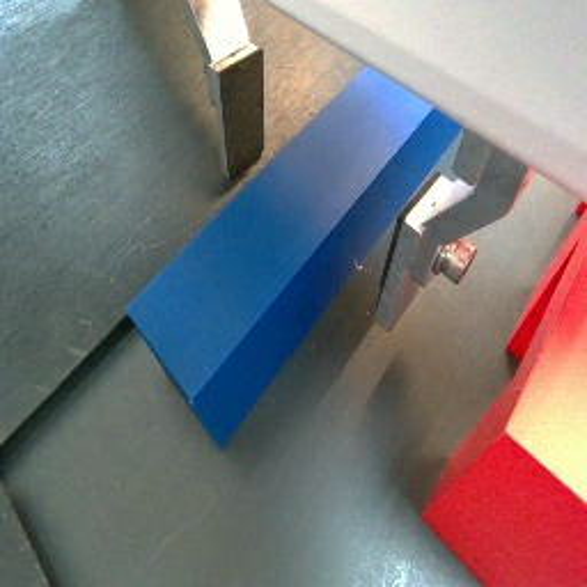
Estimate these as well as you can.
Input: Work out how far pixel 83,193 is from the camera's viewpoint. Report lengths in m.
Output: Seen from the camera, pixel 83,193 lies at a depth of 0.146 metres.
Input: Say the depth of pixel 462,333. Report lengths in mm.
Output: Pixel 462,333 has a depth from the camera of 148 millimetres.
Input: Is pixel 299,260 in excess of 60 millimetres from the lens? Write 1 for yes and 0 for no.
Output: 1
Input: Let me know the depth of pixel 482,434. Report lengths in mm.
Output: Pixel 482,434 lies at roughly 87 millimetres from the camera.
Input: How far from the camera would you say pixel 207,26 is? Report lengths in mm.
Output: The depth of pixel 207,26 is 144 millimetres.
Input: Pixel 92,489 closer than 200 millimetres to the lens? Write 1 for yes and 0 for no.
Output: 1
